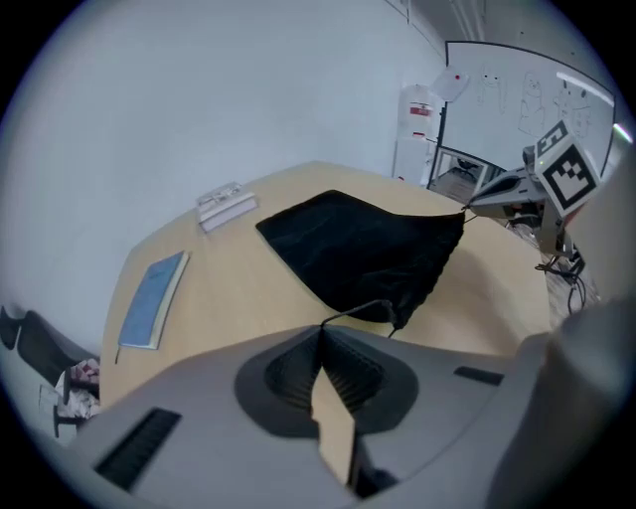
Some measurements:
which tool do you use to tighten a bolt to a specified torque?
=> A torque wrench
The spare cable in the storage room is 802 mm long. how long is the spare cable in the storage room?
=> 802 mm
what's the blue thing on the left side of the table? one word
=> Notebook
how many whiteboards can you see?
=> There is one whiteboard.
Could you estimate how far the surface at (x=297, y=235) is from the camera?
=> 0.272 meters.
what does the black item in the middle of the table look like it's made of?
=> It seems to be made of fabric.
